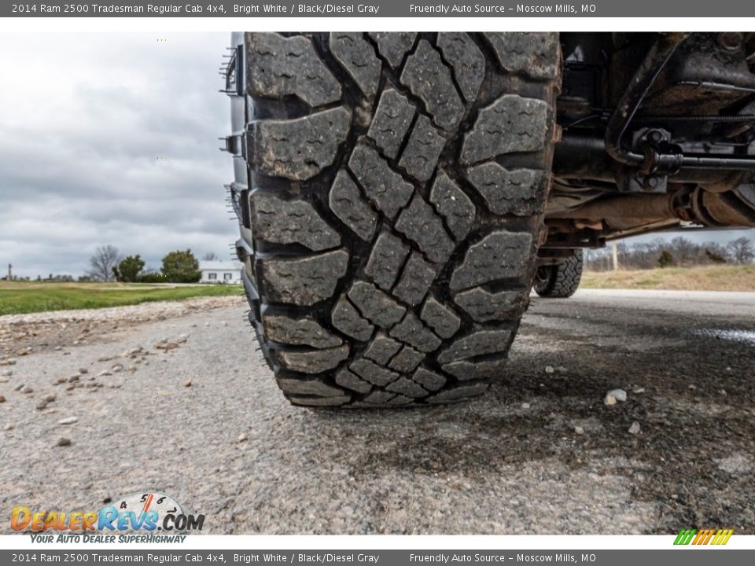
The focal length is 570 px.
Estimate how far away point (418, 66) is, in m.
0.519
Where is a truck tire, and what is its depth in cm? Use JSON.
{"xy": [390, 205], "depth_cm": 54.3}
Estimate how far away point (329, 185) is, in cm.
54.1
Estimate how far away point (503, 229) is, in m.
0.574
